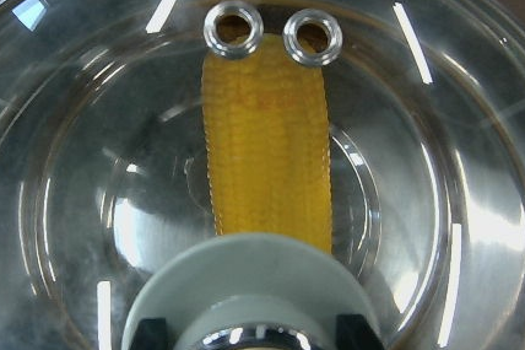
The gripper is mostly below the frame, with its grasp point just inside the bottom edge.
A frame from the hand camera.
In the tool frame, what's the up/down move from the current aim to the lid seen at (42, 182)?
1: 0.03 meters up
2: 0.03 meters down
Answer: 1
How far past the fingertips, in the pointing direction, is the corn seen at (263, 102)?
1: 0.19 meters
2: 0.11 meters
3: 0.06 meters
4: 0.03 meters
Answer: 3
How far forward must the end effector still travel before its fingertips draw level with the lid seen at (42, 182)?
1: 0.01 meters
2: 0.08 meters
3: 0.04 meters
4: 0.02 meters
Answer: 2
